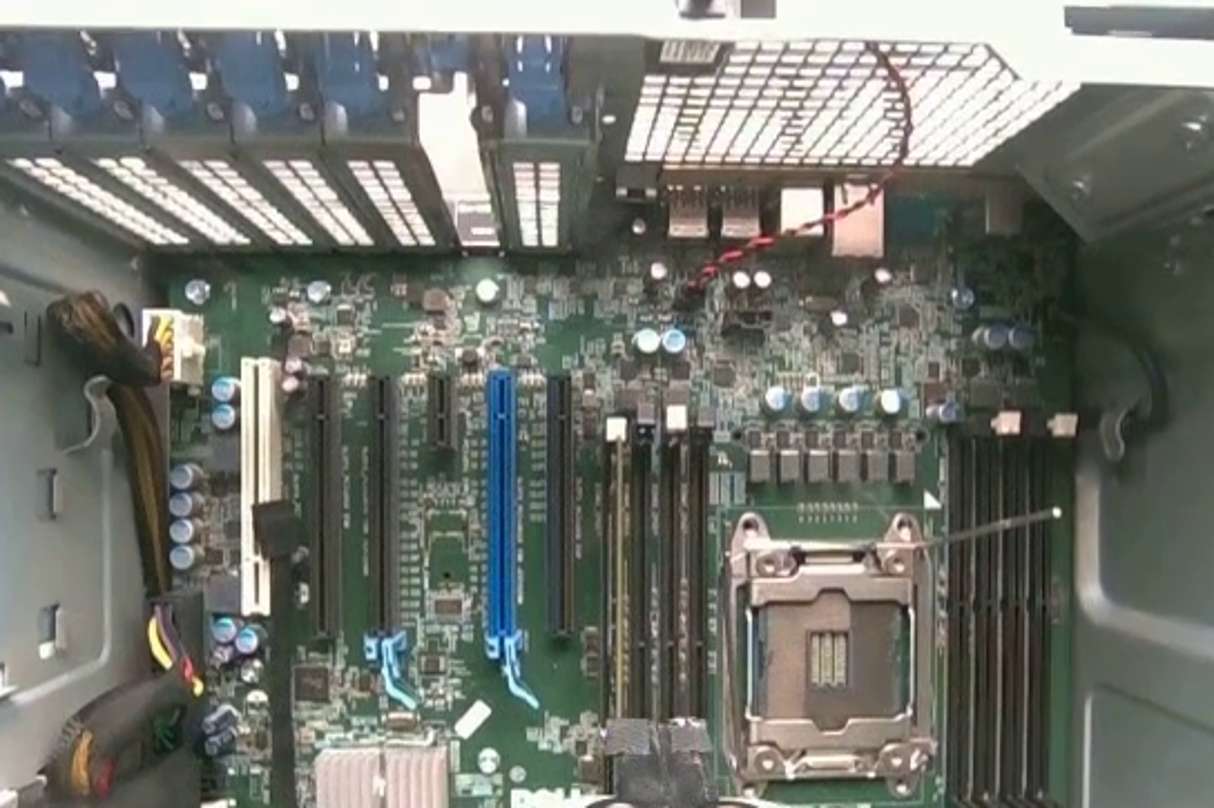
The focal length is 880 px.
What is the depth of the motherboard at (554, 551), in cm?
31.9
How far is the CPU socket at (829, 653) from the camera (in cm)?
32.0
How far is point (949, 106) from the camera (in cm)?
23.5
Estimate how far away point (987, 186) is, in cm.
29.5
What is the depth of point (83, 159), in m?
0.21
